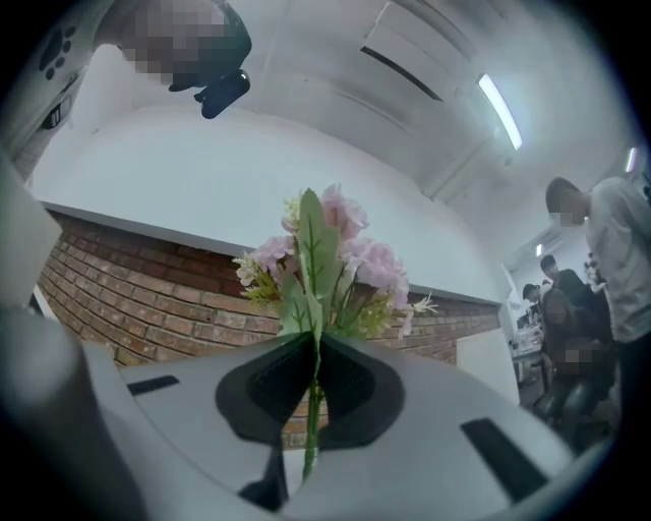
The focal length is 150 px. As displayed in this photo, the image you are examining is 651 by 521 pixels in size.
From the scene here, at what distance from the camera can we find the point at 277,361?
0.221 feet

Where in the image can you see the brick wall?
(153,296)

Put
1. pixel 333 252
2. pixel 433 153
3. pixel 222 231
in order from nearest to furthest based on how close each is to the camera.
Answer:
pixel 333 252 < pixel 222 231 < pixel 433 153

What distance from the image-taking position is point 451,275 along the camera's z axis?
93.9 cm

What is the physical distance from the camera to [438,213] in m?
1.569

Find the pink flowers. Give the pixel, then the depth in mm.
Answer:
(329, 254), 110 mm

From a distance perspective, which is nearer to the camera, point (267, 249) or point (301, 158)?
point (267, 249)

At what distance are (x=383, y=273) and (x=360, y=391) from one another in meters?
0.083

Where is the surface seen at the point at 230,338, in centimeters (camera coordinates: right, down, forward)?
(-29.7, 26.6, 44.6)

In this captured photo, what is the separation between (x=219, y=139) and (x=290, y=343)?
4.030ft

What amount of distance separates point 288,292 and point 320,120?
193.8 centimetres

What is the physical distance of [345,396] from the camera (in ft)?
0.229

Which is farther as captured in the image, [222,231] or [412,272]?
[412,272]

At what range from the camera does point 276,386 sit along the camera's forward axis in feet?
0.212

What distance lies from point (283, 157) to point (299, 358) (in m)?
1.067

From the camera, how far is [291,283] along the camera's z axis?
125mm

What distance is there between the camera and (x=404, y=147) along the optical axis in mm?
1515

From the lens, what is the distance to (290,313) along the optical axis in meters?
0.125

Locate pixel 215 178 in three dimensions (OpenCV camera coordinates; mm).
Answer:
(-471, -372, 577)
